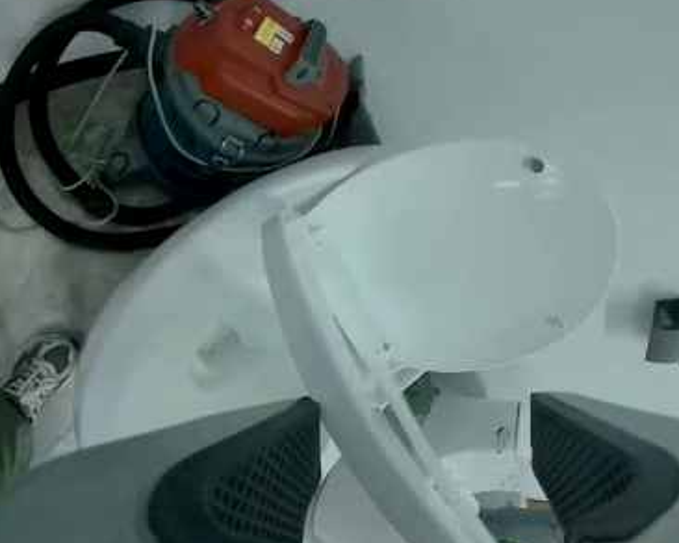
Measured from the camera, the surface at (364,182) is thirty-five centimetres away.
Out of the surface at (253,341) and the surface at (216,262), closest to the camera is the surface at (216,262).
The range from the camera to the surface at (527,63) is forty centimetres.
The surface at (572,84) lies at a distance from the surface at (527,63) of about ten centimetres.
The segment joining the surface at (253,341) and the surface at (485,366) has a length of forty-four centimetres.
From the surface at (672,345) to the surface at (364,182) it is eighty-five centimetres.
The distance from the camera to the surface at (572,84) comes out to thirty-six centimetres.
